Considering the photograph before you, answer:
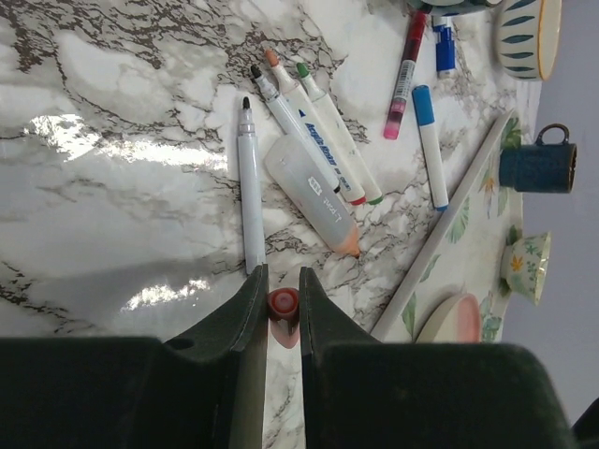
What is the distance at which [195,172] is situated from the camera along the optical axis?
0.512 ft

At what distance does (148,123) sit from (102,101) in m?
0.017

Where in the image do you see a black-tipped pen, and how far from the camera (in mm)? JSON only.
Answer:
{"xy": [250, 187], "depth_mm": 172}

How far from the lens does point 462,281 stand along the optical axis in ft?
1.425

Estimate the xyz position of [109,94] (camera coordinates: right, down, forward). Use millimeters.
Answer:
(-67, -47, 126)

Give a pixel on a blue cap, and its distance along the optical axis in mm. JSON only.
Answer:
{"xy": [423, 104], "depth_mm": 292}

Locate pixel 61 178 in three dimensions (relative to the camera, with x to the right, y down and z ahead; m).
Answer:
(-0.079, -0.017, 0.119)

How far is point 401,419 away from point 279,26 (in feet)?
0.623

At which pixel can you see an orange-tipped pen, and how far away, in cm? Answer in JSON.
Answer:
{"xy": [299, 123], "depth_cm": 18.8}

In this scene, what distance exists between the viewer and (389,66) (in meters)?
0.261

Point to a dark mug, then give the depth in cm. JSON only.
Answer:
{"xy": [533, 168], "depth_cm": 46.4}

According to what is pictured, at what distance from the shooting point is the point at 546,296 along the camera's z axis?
26.98 inches

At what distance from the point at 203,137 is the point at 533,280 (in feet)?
1.798

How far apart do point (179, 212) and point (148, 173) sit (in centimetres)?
2.1

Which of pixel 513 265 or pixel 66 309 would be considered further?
pixel 513 265

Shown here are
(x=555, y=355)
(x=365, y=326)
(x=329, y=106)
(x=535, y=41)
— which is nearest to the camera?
(x=329, y=106)

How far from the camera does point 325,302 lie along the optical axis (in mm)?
103

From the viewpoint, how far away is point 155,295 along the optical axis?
15.1 cm

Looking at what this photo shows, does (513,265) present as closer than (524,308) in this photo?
Yes

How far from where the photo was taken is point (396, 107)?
0.263m

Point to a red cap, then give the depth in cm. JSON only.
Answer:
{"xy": [283, 307], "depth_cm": 12.8}

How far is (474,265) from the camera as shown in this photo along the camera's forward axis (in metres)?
0.463

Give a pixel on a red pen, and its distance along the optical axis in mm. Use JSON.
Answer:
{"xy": [402, 79], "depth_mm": 265}
